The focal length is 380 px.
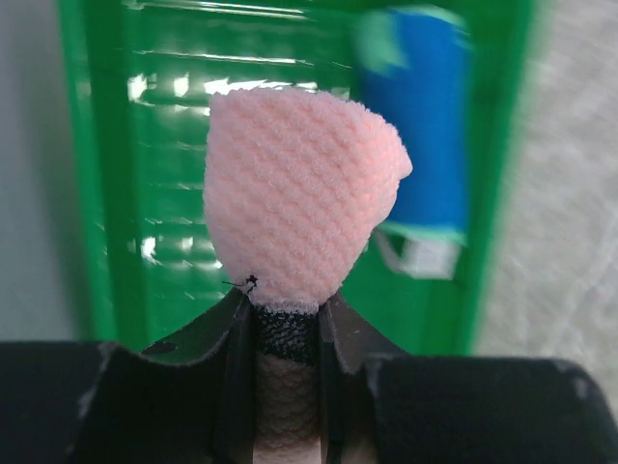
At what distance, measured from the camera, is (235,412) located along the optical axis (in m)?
0.086

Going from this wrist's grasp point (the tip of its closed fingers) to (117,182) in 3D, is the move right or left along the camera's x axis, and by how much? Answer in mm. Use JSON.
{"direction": "left", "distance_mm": 105}

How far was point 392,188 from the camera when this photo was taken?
0.116 meters

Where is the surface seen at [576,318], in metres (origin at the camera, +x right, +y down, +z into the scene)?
(0.248, 0.077, 0.343)

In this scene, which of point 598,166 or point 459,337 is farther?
point 598,166

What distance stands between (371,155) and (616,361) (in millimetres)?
413

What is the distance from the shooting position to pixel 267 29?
0.783 feet

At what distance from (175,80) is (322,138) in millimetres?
180

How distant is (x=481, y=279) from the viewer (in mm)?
252

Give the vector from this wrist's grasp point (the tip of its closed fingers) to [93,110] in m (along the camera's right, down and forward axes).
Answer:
(-0.101, -0.079, 0.037)

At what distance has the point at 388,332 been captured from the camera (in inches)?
12.35

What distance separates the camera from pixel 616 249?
32.6 cm

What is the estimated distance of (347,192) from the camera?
0.104m

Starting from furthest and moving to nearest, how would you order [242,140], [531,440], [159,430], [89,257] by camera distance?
1. [89,257]
2. [242,140]
3. [159,430]
4. [531,440]

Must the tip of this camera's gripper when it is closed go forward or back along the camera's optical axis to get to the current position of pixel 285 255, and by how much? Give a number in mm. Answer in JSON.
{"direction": "back", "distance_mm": 45}

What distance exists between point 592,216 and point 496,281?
96mm

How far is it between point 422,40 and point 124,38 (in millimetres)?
170

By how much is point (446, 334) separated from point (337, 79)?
0.202 metres

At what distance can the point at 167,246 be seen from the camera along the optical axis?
268 millimetres

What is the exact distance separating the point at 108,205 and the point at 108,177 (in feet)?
0.051

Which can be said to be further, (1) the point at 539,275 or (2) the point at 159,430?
(1) the point at 539,275

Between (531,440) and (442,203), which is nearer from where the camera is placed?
(531,440)

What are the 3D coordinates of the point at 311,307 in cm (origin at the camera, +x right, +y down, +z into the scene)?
(0.1, 2.1, 10.9)

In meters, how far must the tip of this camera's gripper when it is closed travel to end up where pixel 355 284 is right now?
0.153

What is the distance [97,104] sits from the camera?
190mm

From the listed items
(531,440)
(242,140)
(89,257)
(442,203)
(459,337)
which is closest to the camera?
(531,440)

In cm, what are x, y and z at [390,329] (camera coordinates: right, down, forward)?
(6.9, 7.8, 31.3)
